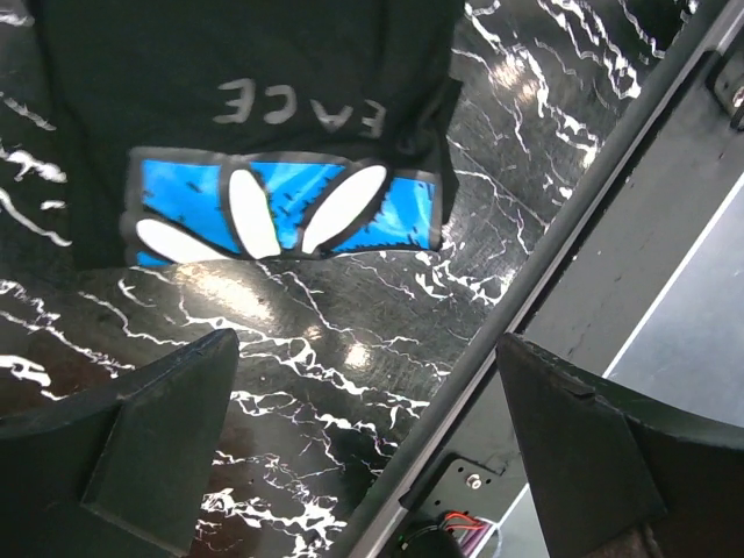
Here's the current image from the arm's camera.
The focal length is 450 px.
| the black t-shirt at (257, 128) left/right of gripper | Left |
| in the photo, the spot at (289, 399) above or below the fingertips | Below |
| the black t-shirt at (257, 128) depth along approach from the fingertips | 0.170 m |
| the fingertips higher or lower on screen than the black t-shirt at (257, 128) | Lower |
